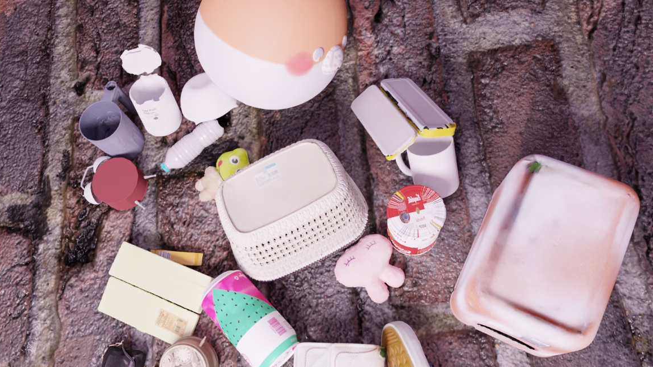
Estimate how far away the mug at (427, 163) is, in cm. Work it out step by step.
Opposite edges: (396, 163), (457, 163)
Actual size ≈ 10.1 cm
Apparent size = 457 − 396 = 61 px
Focal length ≈ 520 px
Depth = focal length × actual size ÷ apparent size = 520 × 10.1 ÷ 61 = 86.1 cm
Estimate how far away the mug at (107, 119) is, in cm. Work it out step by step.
Opposite edges: (88, 106), (142, 150)
Actual size ≈ 13.4 cm
Apparent size = √((142 − 88)² + (150 − 106)²) = 70 px
Depth = focal length × actual size ÷ apparent size = 520 × 13.4 ÷ 70 = 99.5 cm
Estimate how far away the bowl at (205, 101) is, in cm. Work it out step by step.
Opposite edges: (185, 83), (223, 115)
Actual size ≈ 9.5 cm
Apparent size = √((223 − 185)² + (115 − 83)²) = 50 px
Depth = focal length × actual size ÷ apparent size = 520 × 9.5 ÷ 50 = 98.8 cm
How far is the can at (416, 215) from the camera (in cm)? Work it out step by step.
Opposite edges: (416, 184), (416, 255)
Actual size ≈ 11.3 cm
Apparent size = 255 − 184 = 71 px
Depth = focal length × actual size ÷ apparent size = 520 × 11.3 ÷ 71 = 82.8 cm
